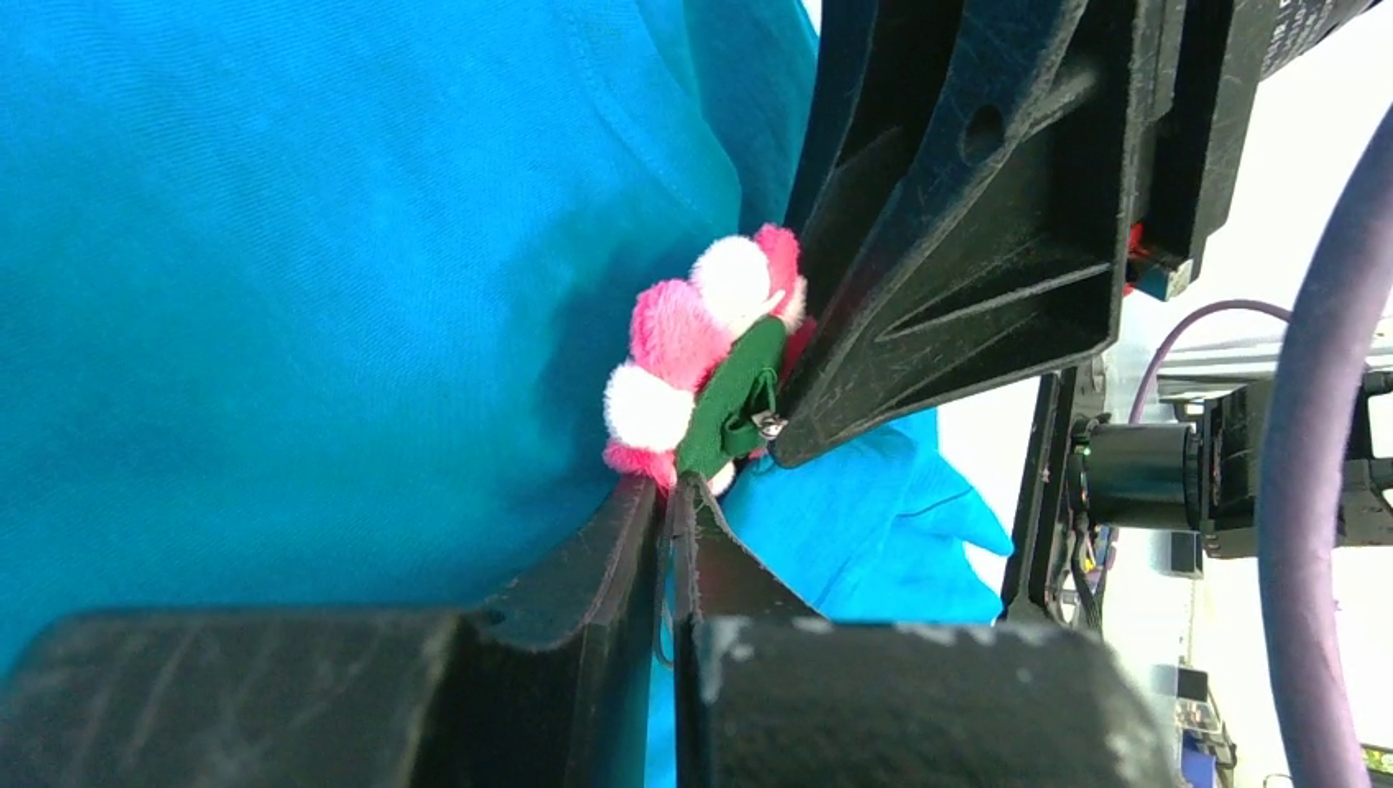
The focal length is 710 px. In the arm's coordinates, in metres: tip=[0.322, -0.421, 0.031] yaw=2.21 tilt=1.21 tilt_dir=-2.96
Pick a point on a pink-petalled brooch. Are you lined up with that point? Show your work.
Pink-petalled brooch: pixel (718, 327)
Going straight down, the gripper lands at: (668, 483)
Offset right in the picture ≈ -0.011 m (measured parallel to the ground, though from here the point appears right of the landing spot)
Offset up in the picture ≈ 0.028 m
Picture right, in the arm's axes = (cos(yaw), sin(yaw)) = (cos(2.21), sin(2.21)) = (-0.597, 0.803)
Picture up, in the arm's axes = (-sin(yaw), cos(yaw)) = (-0.803, -0.597)
Move = offset right × picture right + offset up × picture up = -0.011 × (-0.597, 0.803) + 0.028 × (-0.803, -0.597) = (-0.016, -0.026) m
Goal = tip + move = (0.322, -0.421) + (-0.016, -0.026) = (0.306, -0.447) m
Length of the move = √((-0.016)² + (-0.026)²) = 0.031 m
Lined up (within 0.02 m)? 0.031 ≥ 0.02, so no
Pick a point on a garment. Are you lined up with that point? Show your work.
Garment: pixel (350, 201)
Going straight down, the gripper lands at: (668, 483)
Offset right in the picture ≈ -0.064 m
Offset up in the picture ≈ 0.045 m
Picture right, in the arm's axes = (cos(yaw), sin(yaw)) = (cos(2.21), sin(2.21)) = (-0.597, 0.803)
Picture up, in the arm's axes = (-sin(yaw), cos(yaw)) = (-0.803, -0.597)
Move = offset right × picture right + offset up × picture up = -0.064 × (-0.597, 0.803) + 0.045 × (-0.803, -0.597) = (0.002, -0.078) m
Goal = tip + move = (0.322, -0.421) + (0.002, -0.078) = (0.324, -0.499) m
Length of the move = √(0.002² + (-0.078)²) = 0.078 m
Lined up (within 0.02 m)? 0.078 ≥ 0.02, so no
